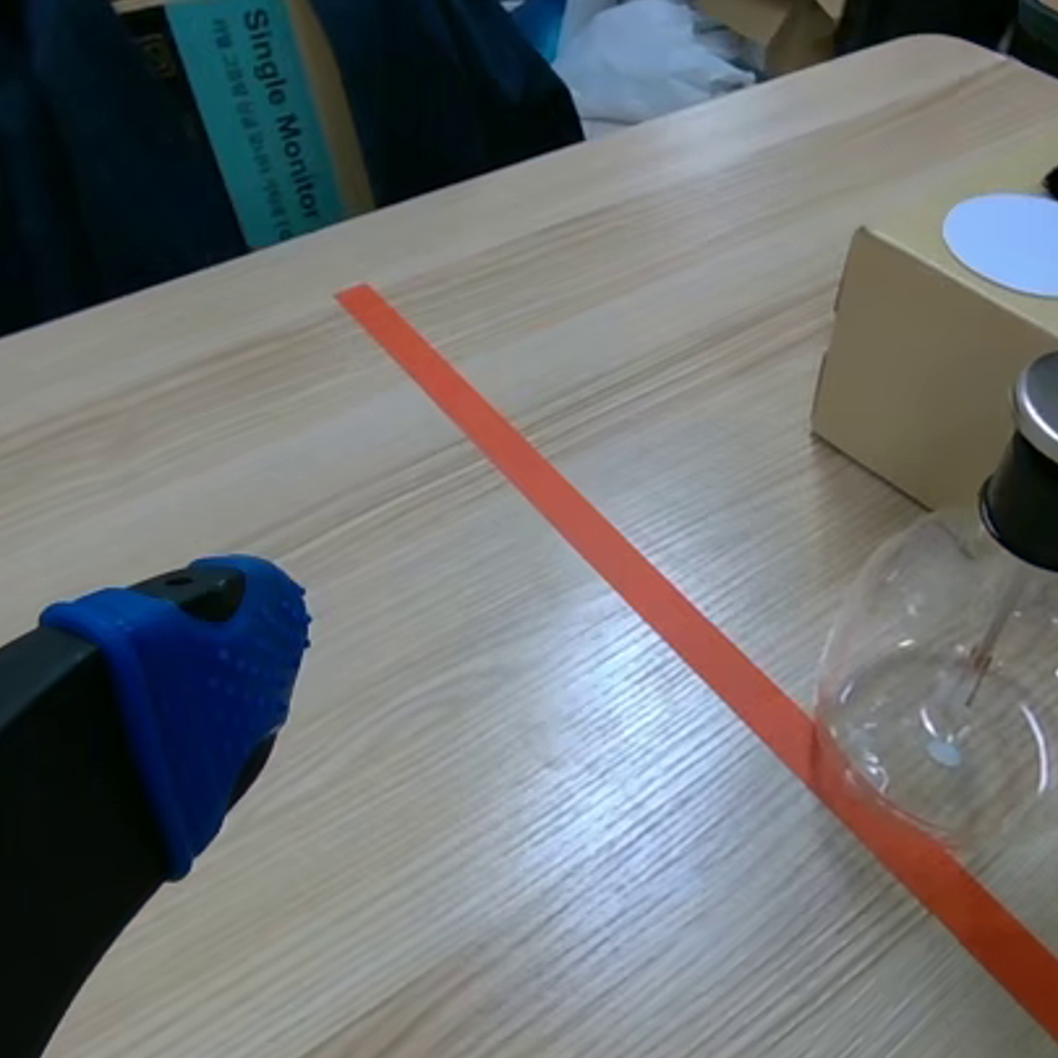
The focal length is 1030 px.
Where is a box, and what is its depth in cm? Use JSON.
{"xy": [225, 30], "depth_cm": 54.6}
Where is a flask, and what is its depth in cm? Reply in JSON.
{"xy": [965, 683], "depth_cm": 31.2}
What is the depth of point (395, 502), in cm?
43.0
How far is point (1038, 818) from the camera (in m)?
0.342
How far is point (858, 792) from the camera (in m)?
0.343
